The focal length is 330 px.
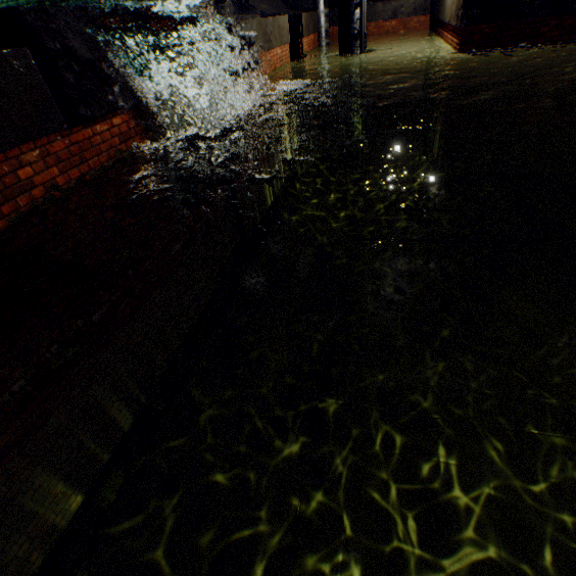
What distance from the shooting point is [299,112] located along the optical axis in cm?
1181

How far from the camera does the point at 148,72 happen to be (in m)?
4.36

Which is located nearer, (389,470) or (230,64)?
(389,470)

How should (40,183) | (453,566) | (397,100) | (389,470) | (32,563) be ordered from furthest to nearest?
(397,100) → (389,470) → (453,566) → (32,563) → (40,183)

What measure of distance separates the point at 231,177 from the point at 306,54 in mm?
8138

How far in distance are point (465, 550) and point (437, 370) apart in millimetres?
2597

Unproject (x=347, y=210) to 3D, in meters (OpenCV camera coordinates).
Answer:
(1.94, -2.51, 10.31)

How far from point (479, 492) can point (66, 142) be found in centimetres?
660

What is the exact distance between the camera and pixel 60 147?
134 inches

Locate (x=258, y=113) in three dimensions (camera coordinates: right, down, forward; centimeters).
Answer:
(-72, -448, 823)

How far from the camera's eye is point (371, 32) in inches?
609

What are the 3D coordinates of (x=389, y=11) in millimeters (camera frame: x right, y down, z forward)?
(4824, -13064, 14739)

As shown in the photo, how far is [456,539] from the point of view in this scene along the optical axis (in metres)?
4.14

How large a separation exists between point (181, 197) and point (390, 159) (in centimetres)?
1016

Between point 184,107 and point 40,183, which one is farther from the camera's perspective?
point 184,107

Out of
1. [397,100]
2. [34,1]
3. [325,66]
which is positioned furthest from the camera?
[397,100]

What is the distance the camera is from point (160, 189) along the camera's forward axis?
4931 mm

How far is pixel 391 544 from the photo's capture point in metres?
4.19

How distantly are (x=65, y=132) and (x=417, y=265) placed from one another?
292 inches

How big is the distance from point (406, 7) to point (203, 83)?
14.4m

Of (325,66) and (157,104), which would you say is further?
(325,66)

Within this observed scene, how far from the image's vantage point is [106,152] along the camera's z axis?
396 cm

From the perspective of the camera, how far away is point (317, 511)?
4444mm
